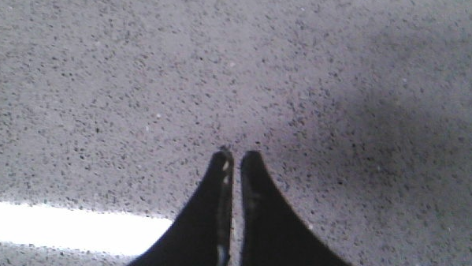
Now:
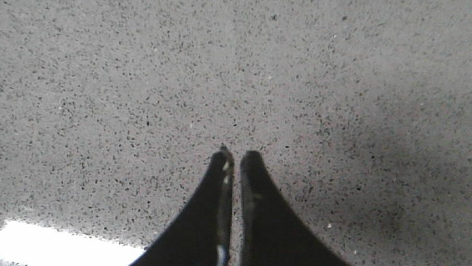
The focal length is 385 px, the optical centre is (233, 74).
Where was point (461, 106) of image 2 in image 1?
[446, 77]
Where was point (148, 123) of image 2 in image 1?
[97, 130]
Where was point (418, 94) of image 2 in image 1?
[399, 68]
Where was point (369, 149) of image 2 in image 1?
[347, 136]
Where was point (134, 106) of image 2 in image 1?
[79, 111]
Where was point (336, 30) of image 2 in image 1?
[303, 2]
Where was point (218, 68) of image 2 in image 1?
[173, 58]
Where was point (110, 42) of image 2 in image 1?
[44, 38]
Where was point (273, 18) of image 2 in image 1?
out of view
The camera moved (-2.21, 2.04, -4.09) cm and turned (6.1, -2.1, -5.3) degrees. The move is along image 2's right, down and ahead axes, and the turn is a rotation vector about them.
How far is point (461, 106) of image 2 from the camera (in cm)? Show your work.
Same point in image 1: (446, 77)
Lens distortion: small
With the camera's turn undone = (446, 77) rotated by (-6.1, 2.1, 5.3) degrees = (464, 140)
Shift in y = 140 − 106 = 34 px
Pixels from centre = 140 − 74 = 66 px
Depth = (focal length × move down − pixels from centre × move ahead) / shift = (385 × 2.04 − 66 × (-4.09)) / 34 = (785.4 − (-269.94)) / 34 = 1055.34 / 34 = 31.0 cm
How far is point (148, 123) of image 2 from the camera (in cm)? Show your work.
Same point in image 1: (97, 130)
Lens distortion: small
With the camera's turn undone = (97, 130) rotated by (-6.1, 2.1, 5.3) degrees = (104, 159)
Shift in x = 104 − 148 = -44 px
Pixels from centre = 104 − 233 = -129 px
Depth = (focal length × move right − pixels from centre × move ahead) / shift = (385 × (-2.21) − (-129) × (-4.09)) / (-44) = (-850.85 − 527.61) / (-44) = -1378.46 / (-44) = 31.3 cm
